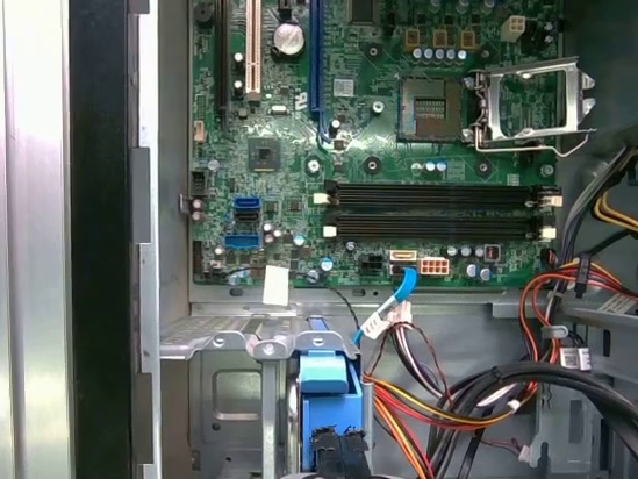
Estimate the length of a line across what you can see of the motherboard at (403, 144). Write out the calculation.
Real size ≈ 22.9 cm
Edge pixels: (192, 144), (539, 144)
Size in the image = 539 − 192 = 347 px
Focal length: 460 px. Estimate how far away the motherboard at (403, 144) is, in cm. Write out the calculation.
Distance from the camera = focal length × real size / size in the image = 460 × 22.9 / 347 = 30.4 cm
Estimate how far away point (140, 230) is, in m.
0.155
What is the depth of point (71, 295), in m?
0.150
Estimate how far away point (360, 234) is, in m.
0.304
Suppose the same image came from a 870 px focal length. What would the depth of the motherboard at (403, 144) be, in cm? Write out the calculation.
Distance from the camera = focal length × real size / size in the image = 870 × 22.9 / 347 = 57.4 cm
